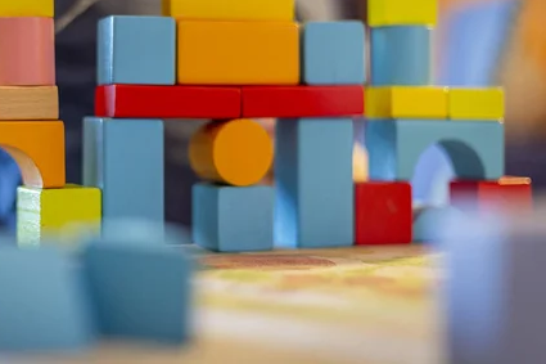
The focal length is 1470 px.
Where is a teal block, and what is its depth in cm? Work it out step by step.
Location: (423, 134)
Edges: (366, 145), (502, 148)
Size in the image = sqrt((502 - 366)^2 + (148 - 145)^2) = 136 px
Actual size: about 6.1 cm
Depth = focal length * actual size / size in the image = 1470 * 6.1 / 136 = 65.9 cm
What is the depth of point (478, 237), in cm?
41.5
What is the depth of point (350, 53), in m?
0.637
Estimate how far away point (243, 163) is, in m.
0.617
